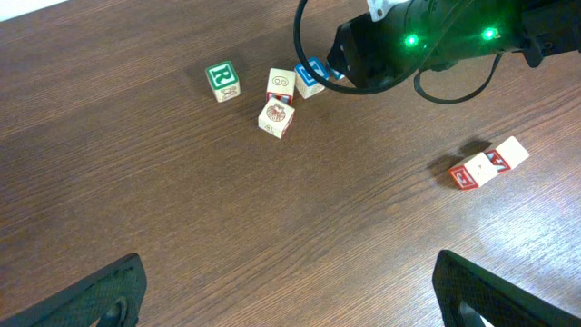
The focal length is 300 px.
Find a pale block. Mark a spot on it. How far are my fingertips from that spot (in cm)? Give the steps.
Where the fingertips would meet: pixel (288, 268), depth: about 9.5 cm
Pale block: pixel (277, 114), depth: about 32.3 cm
Ahead = object depth - fingertip depth = 32.3 - 9.5 = 22.8 cm
Right of the fingertips: about -1.5 cm
Down from the fingertips: about -8.8 cm
Straight-line distance = sqrt(ahead^2 + right^2 + down^2) = sqrt(22.8^2 + (-1.5)^2 + (-8.8)^2) = 24.5 cm
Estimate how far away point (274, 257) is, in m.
0.32
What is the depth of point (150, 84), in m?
0.35
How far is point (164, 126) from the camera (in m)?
0.34
